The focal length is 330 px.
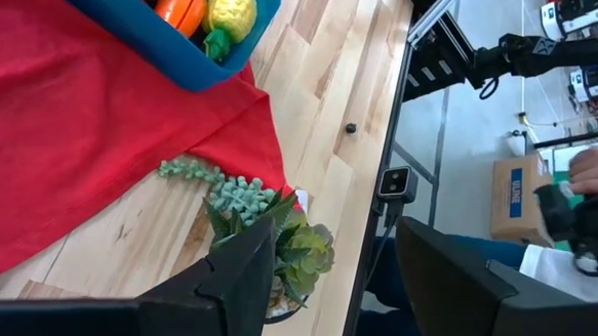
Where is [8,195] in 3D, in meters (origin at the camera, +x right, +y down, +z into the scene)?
(-0.195, 0.018, 0.228)

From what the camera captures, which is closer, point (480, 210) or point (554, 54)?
point (554, 54)

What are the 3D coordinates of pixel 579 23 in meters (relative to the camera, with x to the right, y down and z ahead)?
(4.095, -2.121, 4.699)

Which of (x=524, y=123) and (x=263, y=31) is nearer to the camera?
(x=263, y=31)

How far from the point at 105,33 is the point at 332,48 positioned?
30.1cm

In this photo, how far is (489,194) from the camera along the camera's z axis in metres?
3.103

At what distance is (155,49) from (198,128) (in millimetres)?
76

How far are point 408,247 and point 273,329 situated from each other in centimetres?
29.4

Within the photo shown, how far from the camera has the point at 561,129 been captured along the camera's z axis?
4.499 metres

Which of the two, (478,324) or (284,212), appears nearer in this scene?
(478,324)

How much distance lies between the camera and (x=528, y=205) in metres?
2.745

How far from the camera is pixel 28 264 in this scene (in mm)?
230

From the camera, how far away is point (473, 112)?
10.535 feet

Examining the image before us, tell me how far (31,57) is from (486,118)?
3847 millimetres

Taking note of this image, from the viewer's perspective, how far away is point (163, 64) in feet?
0.974

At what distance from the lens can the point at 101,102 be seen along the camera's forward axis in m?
0.273

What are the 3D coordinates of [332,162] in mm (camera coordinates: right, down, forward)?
(46, -7, 445)

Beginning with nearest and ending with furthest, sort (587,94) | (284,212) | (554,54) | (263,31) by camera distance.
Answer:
(284,212) → (263,31) → (554,54) → (587,94)

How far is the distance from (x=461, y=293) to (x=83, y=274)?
0.270 meters

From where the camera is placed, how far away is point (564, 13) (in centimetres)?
493.9

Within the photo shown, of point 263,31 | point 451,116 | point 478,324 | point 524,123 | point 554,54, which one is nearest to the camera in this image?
point 478,324

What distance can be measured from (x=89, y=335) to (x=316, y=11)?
1.663 feet

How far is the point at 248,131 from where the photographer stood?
0.361 metres
